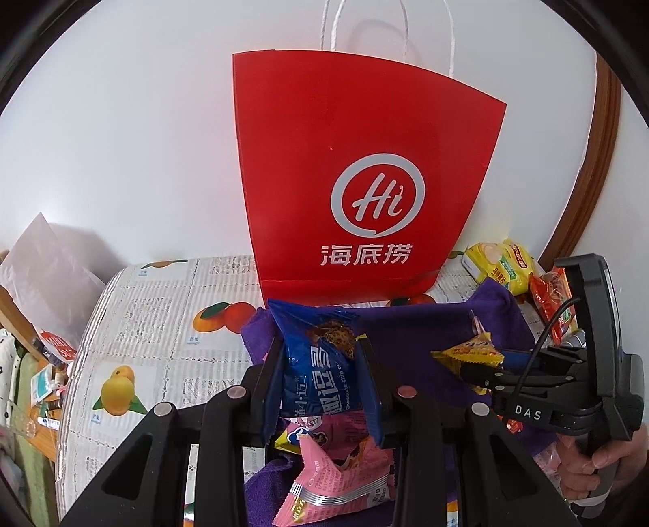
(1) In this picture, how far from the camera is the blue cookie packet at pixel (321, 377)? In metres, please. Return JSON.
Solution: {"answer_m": 0.103}
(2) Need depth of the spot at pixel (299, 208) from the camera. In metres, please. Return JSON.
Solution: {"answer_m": 0.199}
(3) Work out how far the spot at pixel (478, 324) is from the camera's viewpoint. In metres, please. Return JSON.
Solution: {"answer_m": 0.242}
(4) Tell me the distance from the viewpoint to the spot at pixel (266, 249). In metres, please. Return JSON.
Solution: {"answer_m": 0.233}
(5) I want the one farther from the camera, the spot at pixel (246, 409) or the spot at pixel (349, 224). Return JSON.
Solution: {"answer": "spot at pixel (349, 224)"}
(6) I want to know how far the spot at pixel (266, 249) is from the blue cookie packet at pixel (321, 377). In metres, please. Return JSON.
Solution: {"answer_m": 0.157}
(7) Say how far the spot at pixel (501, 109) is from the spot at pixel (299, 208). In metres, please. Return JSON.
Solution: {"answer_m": 0.209}
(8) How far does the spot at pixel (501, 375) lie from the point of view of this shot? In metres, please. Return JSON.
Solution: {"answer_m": 0.141}
